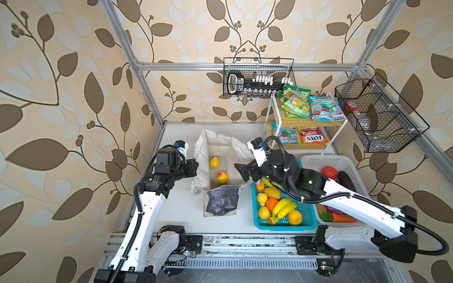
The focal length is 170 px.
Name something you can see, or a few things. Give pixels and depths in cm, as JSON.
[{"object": "linear rail base", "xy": [199, 247], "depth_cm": 74.7}, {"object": "orange persimmon", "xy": [271, 202], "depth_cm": 81.4}, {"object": "orange Fox's candy bag", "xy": [311, 136], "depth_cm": 91.2}, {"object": "yellow banana bunch front", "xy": [283, 207], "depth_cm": 78.8}]
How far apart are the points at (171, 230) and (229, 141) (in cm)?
43.5
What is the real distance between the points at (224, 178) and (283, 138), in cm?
37.2
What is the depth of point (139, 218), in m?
0.435
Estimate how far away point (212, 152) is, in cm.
99.9
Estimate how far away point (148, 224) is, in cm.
43.6
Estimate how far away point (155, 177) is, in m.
0.510
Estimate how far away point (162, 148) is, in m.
0.585
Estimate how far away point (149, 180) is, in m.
0.505
